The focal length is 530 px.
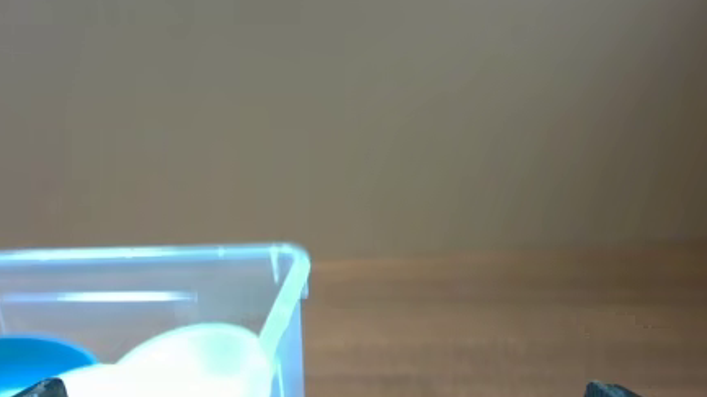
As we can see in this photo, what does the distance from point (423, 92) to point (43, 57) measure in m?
0.433

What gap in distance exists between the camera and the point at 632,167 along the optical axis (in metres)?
0.610

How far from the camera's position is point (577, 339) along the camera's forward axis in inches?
18.87

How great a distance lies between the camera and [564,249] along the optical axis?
2.105 ft

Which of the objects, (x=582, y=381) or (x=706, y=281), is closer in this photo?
(x=582, y=381)

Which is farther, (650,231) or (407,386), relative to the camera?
(650,231)

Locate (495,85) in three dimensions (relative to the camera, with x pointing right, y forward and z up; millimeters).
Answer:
(154, 584, 122)

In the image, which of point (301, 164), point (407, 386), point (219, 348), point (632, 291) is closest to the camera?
point (219, 348)

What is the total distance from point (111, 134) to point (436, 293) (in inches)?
16.63

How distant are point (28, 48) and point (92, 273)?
0.325m

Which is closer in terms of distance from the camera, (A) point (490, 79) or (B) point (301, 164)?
(A) point (490, 79)

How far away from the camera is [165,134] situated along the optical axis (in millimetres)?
624

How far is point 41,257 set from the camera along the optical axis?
432 mm

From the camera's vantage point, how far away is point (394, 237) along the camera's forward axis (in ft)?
2.161

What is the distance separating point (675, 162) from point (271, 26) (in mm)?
474

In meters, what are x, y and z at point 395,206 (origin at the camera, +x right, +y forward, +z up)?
(0.051, 0.643, -0.010)

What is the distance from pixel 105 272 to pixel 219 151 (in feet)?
0.781

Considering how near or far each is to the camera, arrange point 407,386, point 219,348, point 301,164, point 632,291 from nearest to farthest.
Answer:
1. point 219,348
2. point 407,386
3. point 632,291
4. point 301,164

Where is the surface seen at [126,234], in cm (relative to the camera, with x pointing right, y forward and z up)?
(-29.5, 67.7, -4.7)

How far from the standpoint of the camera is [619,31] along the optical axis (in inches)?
21.94

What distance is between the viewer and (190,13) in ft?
1.866

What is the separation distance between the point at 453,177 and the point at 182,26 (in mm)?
347

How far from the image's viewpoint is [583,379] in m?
0.431
